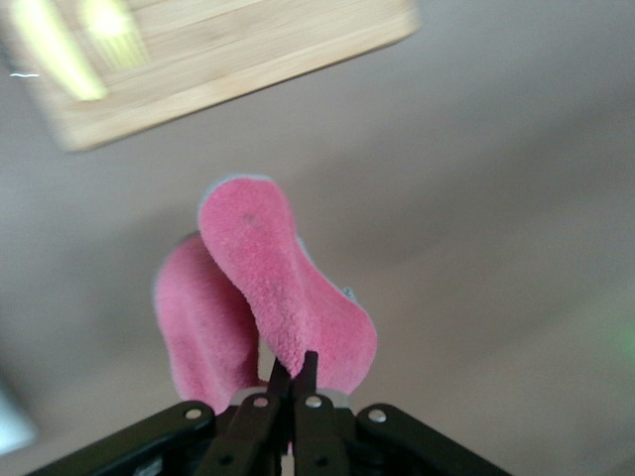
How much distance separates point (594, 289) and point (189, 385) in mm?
564

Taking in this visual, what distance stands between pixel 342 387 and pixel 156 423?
0.238 feet

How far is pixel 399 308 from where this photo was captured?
458 millimetres

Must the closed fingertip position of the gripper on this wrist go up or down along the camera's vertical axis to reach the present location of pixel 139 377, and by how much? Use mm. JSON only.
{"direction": "down", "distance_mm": 81}

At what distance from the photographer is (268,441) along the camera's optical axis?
10.2 centimetres

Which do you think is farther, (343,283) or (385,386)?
(385,386)

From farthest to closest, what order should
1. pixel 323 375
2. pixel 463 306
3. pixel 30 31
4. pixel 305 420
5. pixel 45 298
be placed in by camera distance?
pixel 463 306 > pixel 45 298 > pixel 30 31 > pixel 323 375 > pixel 305 420

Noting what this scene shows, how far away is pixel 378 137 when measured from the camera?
39.5 centimetres

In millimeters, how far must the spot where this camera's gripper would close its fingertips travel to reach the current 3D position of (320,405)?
50

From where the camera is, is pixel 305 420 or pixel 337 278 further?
pixel 337 278

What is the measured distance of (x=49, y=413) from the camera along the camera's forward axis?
0.394 metres

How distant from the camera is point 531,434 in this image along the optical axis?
1.886 feet

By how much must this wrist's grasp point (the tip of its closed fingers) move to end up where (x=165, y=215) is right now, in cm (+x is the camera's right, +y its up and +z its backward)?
(-13.9, 8.8, -20.4)

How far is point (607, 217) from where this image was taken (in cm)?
49.4

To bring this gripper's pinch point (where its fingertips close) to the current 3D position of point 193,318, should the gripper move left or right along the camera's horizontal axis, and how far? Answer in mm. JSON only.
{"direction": "left", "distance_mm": 42}

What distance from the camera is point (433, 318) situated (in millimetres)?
473

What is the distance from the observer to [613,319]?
1.796 feet

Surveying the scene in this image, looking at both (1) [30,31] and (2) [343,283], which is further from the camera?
(2) [343,283]

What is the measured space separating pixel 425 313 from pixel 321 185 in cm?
20.5

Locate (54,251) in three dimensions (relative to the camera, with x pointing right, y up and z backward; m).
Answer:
(-0.247, -0.008, -0.353)

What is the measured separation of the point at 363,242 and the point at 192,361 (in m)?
0.287

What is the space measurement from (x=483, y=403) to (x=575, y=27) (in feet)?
1.559

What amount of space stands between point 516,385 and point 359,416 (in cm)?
52.6

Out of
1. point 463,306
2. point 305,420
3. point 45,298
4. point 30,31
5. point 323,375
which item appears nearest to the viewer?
point 305,420

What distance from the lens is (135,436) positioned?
10.1 centimetres

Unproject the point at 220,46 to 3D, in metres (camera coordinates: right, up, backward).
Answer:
(-0.086, 0.170, -0.331)

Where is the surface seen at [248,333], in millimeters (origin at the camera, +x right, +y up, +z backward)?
(-30, -38, -159)
